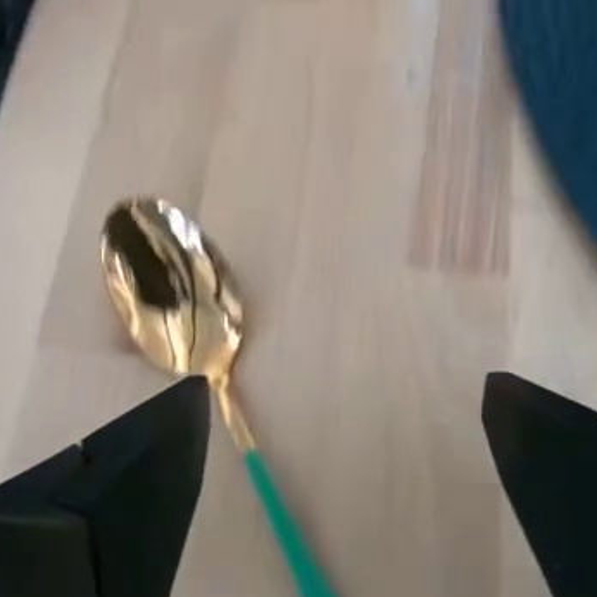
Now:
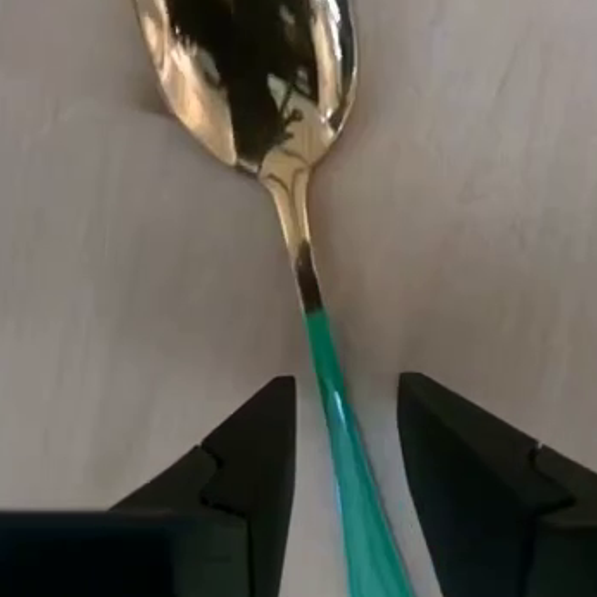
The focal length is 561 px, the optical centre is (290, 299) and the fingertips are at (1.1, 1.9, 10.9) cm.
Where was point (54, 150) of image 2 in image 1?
[71, 387]
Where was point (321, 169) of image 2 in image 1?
[236, 366]
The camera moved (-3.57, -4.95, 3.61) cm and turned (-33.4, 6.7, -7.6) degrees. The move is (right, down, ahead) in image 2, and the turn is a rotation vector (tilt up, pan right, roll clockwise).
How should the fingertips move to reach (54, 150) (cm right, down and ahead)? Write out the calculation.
Match in image 1: (71, 387)
Lens distortion: small
Without the rotation = (71, 387) rotated by (33.4, -6.7, 7.6) degrees = (-26, -3)
Shift in y = -3 − 150 = -153 px
Pixels from centre = -3 − 299 = -302 px
Depth = (focal length × move down − pixels from centre × move ahead) / shift = (561 × (-4.95) − (-302) × 3.61) / (-153) = (-2776.95 − (-1090.22)) / (-153) = -1686.73 / (-153) = 11.0 cm
Right of the camera = (x − centre x) × depth / focal length = (54 − 290) × 11.0 / 561 = -4.6 cm
Down from the camera = (y − centre y) × depth / focal length = (150 − 299) × 11.0 / 561 = -2.9 cm
Offset = (right, down, depth) − fingertips = (-4.6, -2.9, 11.0) − (1.1, 1.9, 10.9) = (-5.7, -4.8, 0.1) cm
Would the fingertips close on that exact spot? no
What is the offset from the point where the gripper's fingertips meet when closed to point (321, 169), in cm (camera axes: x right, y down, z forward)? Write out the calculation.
Match in image 1: (236, 366)
Lens distortion: small
Without the rotation = (236, 366) rotated by (33.4, -6.7, 7.6) degrees = (171, 2)
Shift in y = 2 − 169 = -167 px
Pixels from centre = 2 − 299 = -297 px
Depth = (focal length × move down − pixels from centre × move ahead) / shift = (561 × (-4.95) − (-297) × 3.61) / (-167) = (-2776.95 − (-1072.17)) / (-167) = -1704.78 / (-167) = 10.2 cm
Right of the camera = (x − centre x) × depth / focal length = (321 − 290) × 10.2 / 561 = 0.6 cm
Down from the camera = (y − centre y) × depth / focal length = (169 − 299) × 10.2 / 561 = -2.4 cm
Offset = (right, down, depth) − fingertips = (0.6, -2.4, 10.2) − (1.1, 1.9, 10.9) = (-0.5, -4.3, -0.7) cm
Would the fingertips close on that exact spot? no
